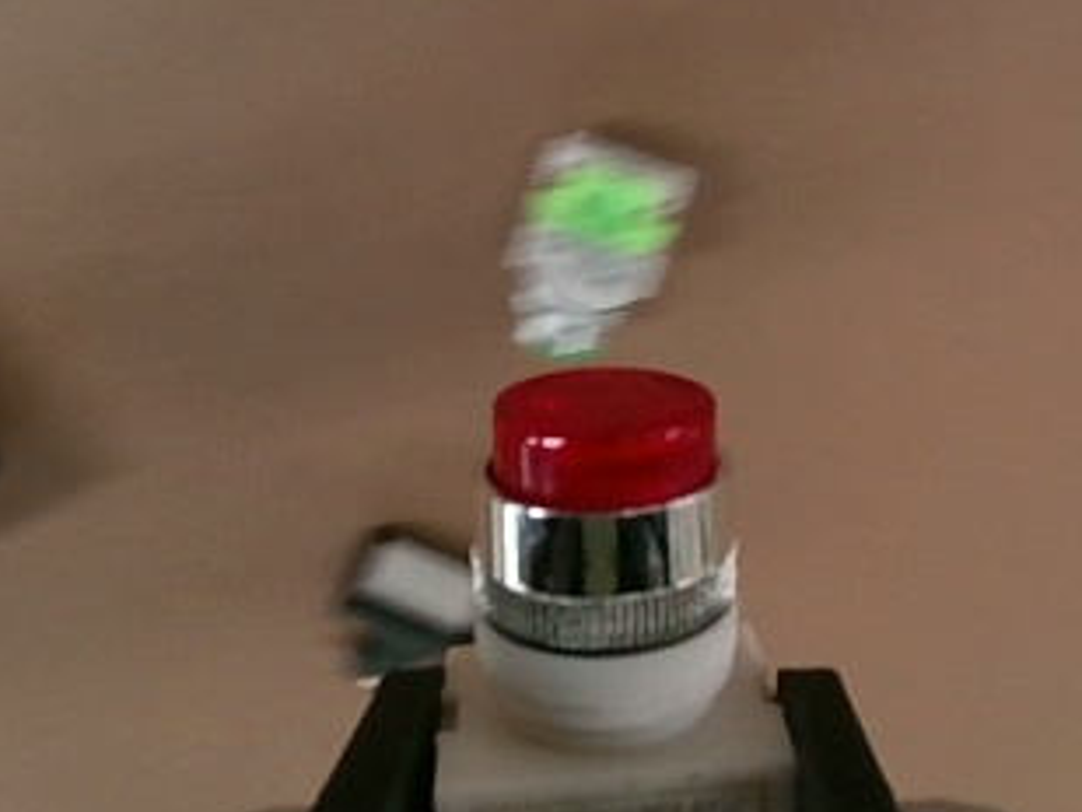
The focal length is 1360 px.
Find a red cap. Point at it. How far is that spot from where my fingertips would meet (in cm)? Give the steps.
Where the fingertips would meet: at (619, 741), depth ≈ 16.4 cm
Red cap: at (604, 439), depth ≈ 13.5 cm
Forward = object depth - fingertip depth = 13.5 - 16.4 = -2.9 cm
Right of the fingertips ≈ 0.0 cm
Down from the fingertips ≈ -4.1 cm
Distance = √(forward² + right² + down²) = √((-2.9)² + 0.0² + (-4.1)²) = 5.0 cm
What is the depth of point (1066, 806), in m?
0.504
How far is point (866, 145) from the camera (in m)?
0.394
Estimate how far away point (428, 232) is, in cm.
41.6
